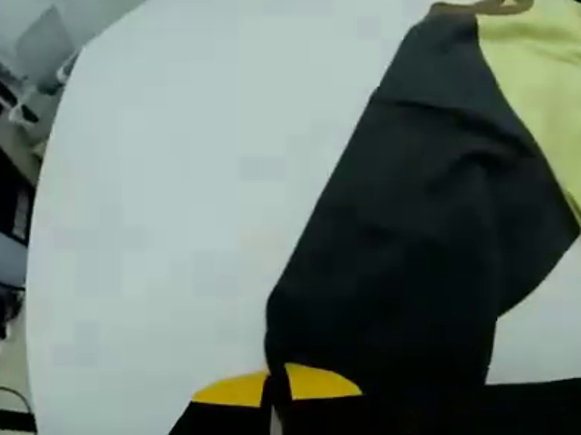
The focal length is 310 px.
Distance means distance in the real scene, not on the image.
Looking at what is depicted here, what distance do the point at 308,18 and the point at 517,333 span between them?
0.309 meters

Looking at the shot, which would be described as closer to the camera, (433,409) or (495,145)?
(433,409)

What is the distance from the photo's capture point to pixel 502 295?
105mm

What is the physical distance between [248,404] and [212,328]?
7.3 centimetres

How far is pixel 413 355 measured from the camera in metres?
0.104

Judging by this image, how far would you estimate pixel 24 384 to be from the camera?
3.510ft

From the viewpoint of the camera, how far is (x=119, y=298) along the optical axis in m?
0.172

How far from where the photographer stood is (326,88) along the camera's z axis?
0.204 m

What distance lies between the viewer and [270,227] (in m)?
0.164

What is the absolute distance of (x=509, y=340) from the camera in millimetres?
102

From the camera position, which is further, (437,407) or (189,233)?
(189,233)

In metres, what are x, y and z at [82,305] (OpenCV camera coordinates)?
(-0.147, 0.062, 0.179)

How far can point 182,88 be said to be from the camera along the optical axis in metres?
0.266

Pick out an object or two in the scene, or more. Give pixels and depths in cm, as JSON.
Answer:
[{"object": "white table", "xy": [175, 170], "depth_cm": 21.0}]

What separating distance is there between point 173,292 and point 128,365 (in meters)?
0.054

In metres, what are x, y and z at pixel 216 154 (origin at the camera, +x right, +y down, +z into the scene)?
(-0.050, -0.043, 0.204)

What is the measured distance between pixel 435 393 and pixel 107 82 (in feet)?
1.592

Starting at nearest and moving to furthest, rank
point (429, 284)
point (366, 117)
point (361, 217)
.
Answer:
point (429, 284), point (361, 217), point (366, 117)
